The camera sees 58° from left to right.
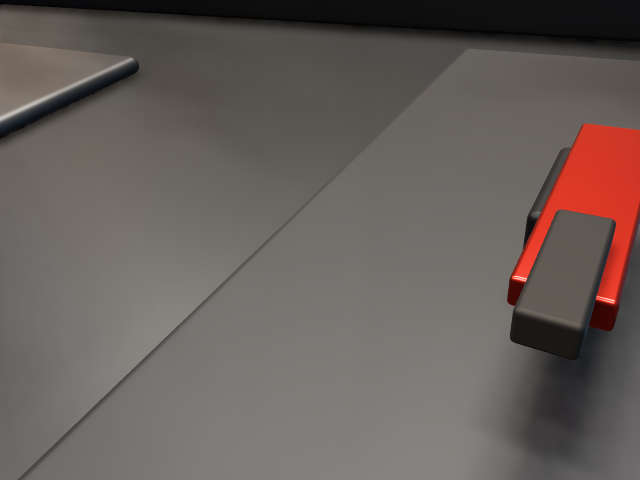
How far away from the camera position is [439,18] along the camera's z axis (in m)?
0.637

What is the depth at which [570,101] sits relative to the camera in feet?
1.389

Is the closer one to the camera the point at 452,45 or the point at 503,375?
the point at 503,375

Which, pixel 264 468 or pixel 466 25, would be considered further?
pixel 466 25

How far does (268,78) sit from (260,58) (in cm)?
6.7

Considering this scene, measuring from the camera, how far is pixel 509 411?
21.1 centimetres

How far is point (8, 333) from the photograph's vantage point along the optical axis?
0.297 m

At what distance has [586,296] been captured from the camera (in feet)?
0.553

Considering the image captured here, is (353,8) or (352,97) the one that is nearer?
(352,97)

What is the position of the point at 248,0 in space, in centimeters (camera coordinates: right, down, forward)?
(-9.3, -31.2, 75.0)

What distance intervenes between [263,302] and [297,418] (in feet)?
0.230

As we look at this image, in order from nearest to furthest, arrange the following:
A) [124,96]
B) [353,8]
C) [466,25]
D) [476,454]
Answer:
[476,454] → [124,96] → [466,25] → [353,8]

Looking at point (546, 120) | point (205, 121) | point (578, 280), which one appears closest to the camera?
point (578, 280)

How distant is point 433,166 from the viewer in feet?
1.194

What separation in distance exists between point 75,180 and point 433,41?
39.6 cm

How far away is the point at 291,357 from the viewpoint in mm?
243

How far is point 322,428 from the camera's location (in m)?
0.212

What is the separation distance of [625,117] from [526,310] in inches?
11.48

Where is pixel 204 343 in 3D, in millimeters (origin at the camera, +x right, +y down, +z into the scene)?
(-51, 46, 254)

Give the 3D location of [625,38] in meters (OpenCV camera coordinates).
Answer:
(0.296, -0.195, 0.557)

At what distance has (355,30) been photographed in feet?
2.229

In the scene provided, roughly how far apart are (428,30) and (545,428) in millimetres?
544

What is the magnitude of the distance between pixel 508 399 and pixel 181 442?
0.123m
